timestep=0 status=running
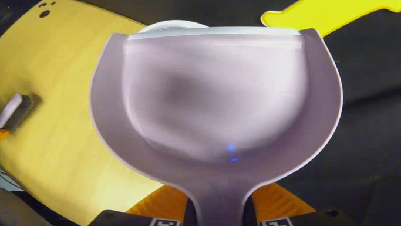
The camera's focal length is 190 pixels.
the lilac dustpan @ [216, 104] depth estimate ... 16.6 cm.
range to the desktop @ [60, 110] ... 44.4 cm.
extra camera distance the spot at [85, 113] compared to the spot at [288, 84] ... 31.0 cm.
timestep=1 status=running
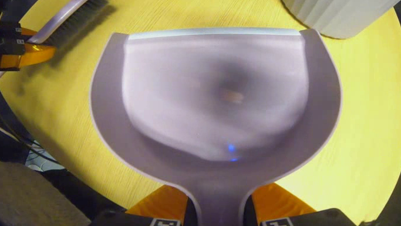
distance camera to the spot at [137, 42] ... 17.1 cm.
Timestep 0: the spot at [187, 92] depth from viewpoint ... 16.9 cm.
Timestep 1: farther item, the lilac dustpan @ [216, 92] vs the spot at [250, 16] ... The spot at [250, 16].
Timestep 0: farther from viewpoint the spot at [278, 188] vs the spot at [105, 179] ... The spot at [105, 179].
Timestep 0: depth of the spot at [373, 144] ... 34.6 cm.
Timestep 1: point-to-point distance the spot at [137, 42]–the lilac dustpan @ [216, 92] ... 9.8 cm.
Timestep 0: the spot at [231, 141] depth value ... 16.0 cm.
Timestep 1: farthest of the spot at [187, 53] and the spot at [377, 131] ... The spot at [377, 131].
